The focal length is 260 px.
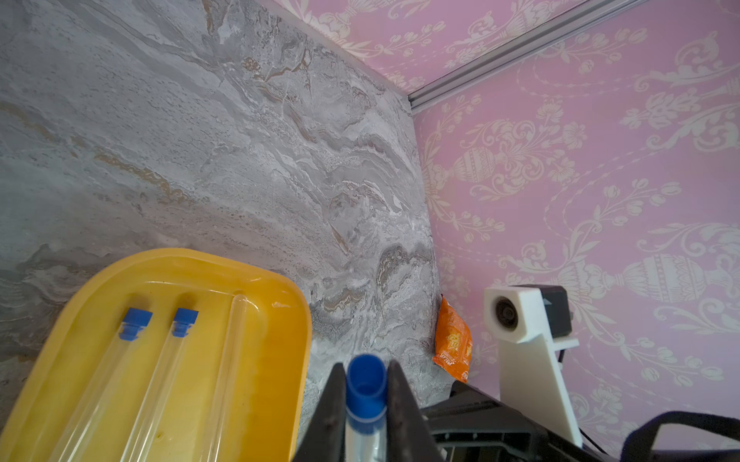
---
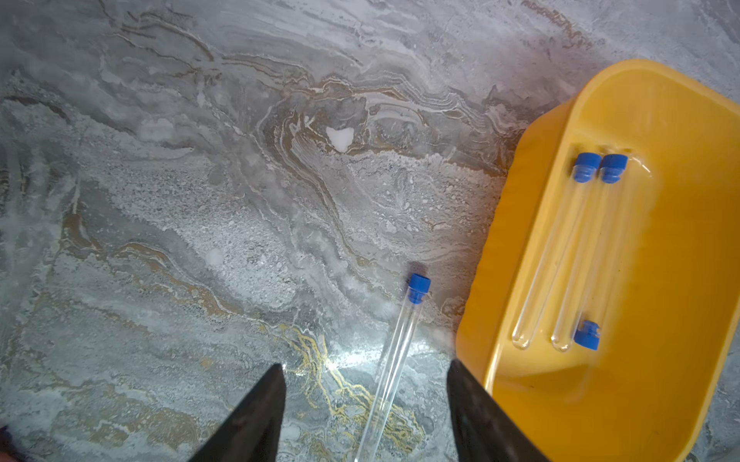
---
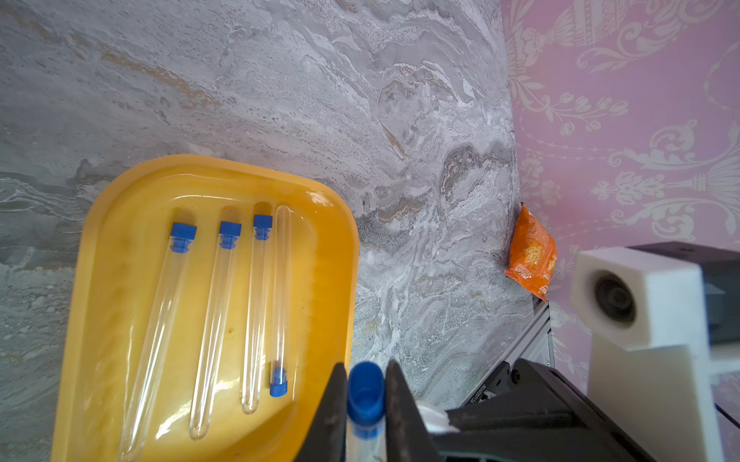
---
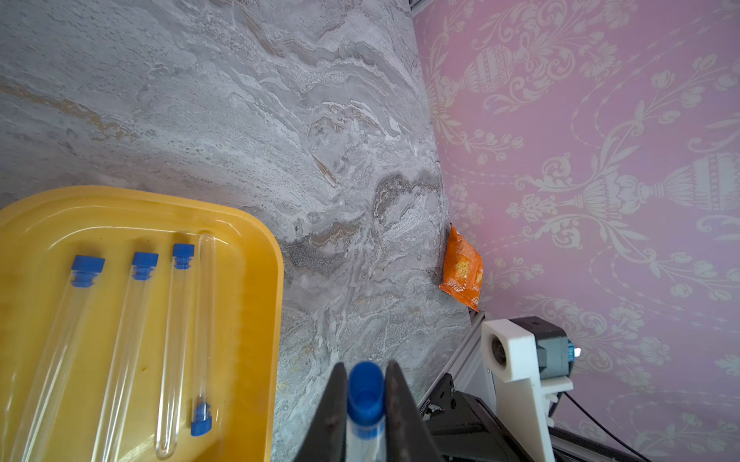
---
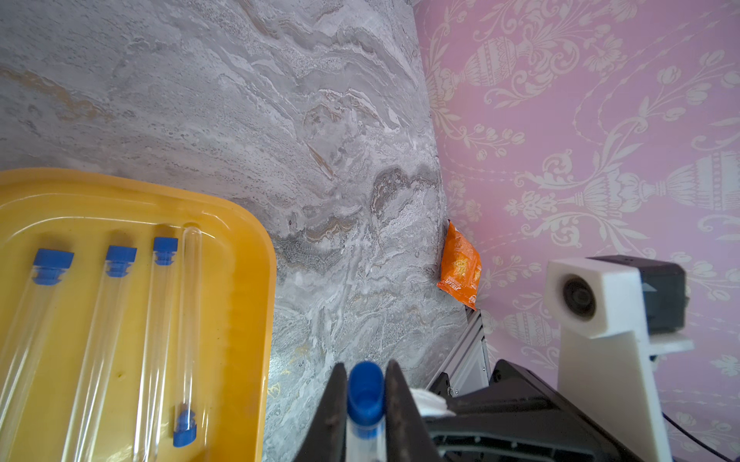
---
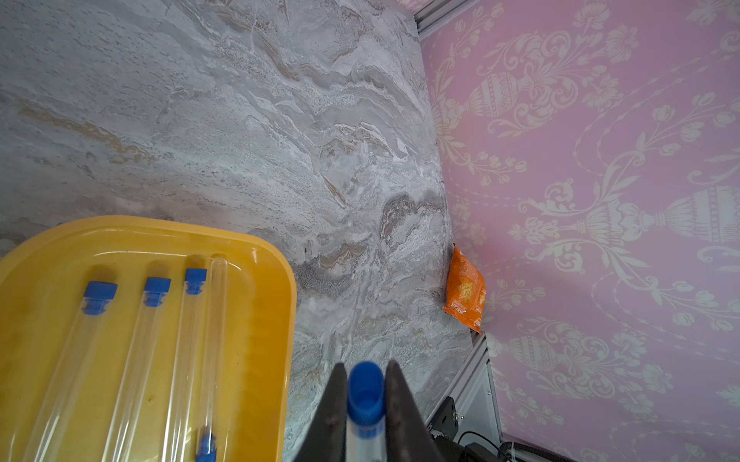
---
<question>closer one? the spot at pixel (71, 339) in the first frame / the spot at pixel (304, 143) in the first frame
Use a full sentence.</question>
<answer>Depth-wise, of the spot at pixel (71, 339) in the first frame and the spot at pixel (304, 143) in the first frame, the nearer is the spot at pixel (71, 339) in the first frame.</answer>
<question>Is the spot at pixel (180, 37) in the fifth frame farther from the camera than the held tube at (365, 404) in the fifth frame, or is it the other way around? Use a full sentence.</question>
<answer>Seen from the camera, of the spot at pixel (180, 37) in the fifth frame and the held tube at (365, 404) in the fifth frame the further one is the spot at pixel (180, 37) in the fifth frame.</answer>
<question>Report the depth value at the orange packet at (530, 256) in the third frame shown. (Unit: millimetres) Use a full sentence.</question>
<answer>Seen from the camera, the orange packet at (530, 256) in the third frame shown lies at a depth of 468mm.</answer>
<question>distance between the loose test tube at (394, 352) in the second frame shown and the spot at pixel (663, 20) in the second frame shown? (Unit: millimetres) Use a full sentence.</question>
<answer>Taking depth into account, the loose test tube at (394, 352) in the second frame shown and the spot at pixel (663, 20) in the second frame shown are 358mm apart.</answer>
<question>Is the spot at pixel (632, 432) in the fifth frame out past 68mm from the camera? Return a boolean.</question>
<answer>true</answer>
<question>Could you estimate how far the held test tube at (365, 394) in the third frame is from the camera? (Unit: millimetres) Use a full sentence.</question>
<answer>From the look of it, the held test tube at (365, 394) in the third frame is 86mm from the camera.</answer>
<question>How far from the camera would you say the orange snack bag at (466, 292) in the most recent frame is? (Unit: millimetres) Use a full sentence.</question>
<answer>The orange snack bag at (466, 292) in the most recent frame sits 519mm from the camera.</answer>
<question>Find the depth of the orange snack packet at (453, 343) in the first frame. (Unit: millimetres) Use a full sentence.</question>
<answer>Measured from the camera, the orange snack packet at (453, 343) in the first frame is 539mm away.</answer>
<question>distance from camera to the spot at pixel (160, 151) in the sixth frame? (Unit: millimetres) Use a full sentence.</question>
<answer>The range from the camera to the spot at pixel (160, 151) in the sixth frame is 220mm.</answer>
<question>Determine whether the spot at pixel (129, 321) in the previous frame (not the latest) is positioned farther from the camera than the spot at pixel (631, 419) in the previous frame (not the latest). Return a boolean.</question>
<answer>true</answer>
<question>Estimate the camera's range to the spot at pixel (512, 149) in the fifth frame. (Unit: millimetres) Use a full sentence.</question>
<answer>From the lens, the spot at pixel (512, 149) in the fifth frame is about 538mm away.</answer>
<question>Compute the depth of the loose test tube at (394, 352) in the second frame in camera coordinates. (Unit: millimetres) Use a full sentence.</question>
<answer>The loose test tube at (394, 352) in the second frame is at a depth of 211mm.</answer>
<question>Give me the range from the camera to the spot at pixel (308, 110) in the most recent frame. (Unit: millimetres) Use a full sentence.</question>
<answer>The camera sees the spot at pixel (308, 110) in the most recent frame at a depth of 334mm.</answer>
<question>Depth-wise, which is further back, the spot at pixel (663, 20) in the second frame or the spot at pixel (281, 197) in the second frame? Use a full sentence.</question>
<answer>As for the spot at pixel (663, 20) in the second frame and the spot at pixel (281, 197) in the second frame, the farther away is the spot at pixel (663, 20) in the second frame.</answer>
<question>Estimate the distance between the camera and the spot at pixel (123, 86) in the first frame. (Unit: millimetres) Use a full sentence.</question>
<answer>The range from the camera to the spot at pixel (123, 86) in the first frame is 217mm.</answer>
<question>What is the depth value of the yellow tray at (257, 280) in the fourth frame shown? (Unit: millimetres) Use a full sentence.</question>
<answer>Along the camera's viewing axis, the yellow tray at (257, 280) in the fourth frame shown is 250mm out.</answer>
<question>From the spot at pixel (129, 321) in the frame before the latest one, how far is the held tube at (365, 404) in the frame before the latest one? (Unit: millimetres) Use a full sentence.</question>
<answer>Going straight from the spot at pixel (129, 321) in the frame before the latest one to the held tube at (365, 404) in the frame before the latest one covers 203mm.</answer>
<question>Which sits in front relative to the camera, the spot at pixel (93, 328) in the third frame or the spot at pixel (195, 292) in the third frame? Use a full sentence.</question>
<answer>Of the spot at pixel (195, 292) in the third frame and the spot at pixel (93, 328) in the third frame, the one nearer the lens is the spot at pixel (93, 328) in the third frame.</answer>
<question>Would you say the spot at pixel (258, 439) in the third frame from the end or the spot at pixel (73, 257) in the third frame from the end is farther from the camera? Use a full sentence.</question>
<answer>For the spot at pixel (258, 439) in the third frame from the end versus the spot at pixel (73, 257) in the third frame from the end, the deeper object is the spot at pixel (258, 439) in the third frame from the end.</answer>
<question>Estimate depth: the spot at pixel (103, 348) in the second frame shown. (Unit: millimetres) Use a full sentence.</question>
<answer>The spot at pixel (103, 348) in the second frame shown has a depth from the camera of 186mm.</answer>
